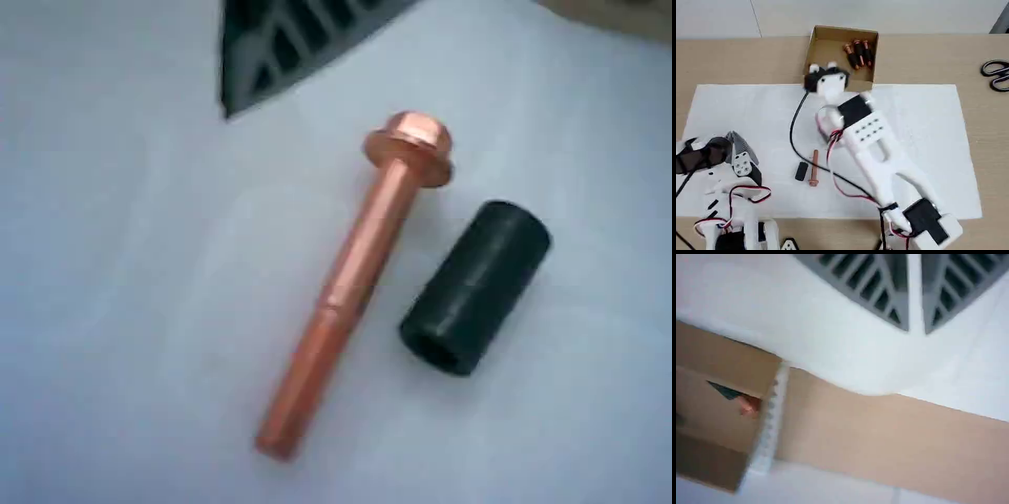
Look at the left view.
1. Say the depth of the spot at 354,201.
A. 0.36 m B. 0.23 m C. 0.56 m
B
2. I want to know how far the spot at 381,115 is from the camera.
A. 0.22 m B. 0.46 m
A
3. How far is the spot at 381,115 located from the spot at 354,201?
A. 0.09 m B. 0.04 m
B
